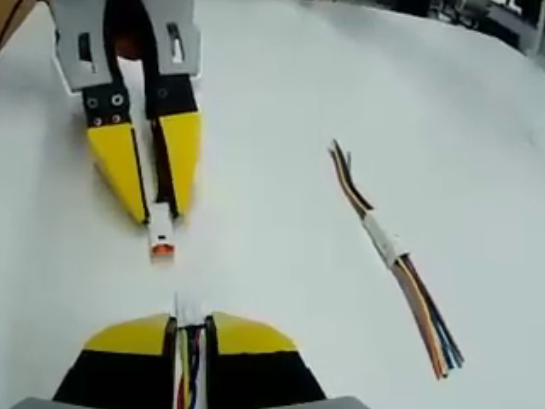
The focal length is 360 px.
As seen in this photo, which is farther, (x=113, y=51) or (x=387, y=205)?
(x=387, y=205)

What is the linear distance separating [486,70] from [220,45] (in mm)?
477

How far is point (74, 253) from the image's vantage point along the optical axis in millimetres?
147

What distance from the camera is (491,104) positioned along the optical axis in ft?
1.308

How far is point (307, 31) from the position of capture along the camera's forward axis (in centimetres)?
43.9

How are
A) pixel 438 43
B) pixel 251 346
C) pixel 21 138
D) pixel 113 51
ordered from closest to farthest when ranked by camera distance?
1. pixel 251 346
2. pixel 113 51
3. pixel 21 138
4. pixel 438 43

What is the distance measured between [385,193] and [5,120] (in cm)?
26.8

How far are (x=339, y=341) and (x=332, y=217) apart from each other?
74 mm

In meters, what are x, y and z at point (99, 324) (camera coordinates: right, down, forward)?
(-0.066, 0.051, 0.127)

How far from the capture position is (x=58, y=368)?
109 millimetres

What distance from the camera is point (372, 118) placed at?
0.959ft

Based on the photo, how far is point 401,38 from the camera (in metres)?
0.520

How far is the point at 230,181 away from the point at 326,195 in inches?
2.23

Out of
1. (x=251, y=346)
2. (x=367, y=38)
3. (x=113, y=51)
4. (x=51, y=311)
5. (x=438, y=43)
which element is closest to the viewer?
(x=251, y=346)

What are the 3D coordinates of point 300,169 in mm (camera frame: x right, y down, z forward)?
(18, -21, 224)

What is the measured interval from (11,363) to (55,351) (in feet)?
0.065

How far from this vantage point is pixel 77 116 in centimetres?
21.9

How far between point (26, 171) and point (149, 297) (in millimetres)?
112

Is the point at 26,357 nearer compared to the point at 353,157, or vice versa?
the point at 26,357

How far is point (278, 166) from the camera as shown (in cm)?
22.2

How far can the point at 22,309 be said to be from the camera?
120 millimetres

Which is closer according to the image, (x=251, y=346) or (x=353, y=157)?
(x=251, y=346)

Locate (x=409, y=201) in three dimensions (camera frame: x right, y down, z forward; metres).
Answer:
(0.090, 0.001, 0.223)
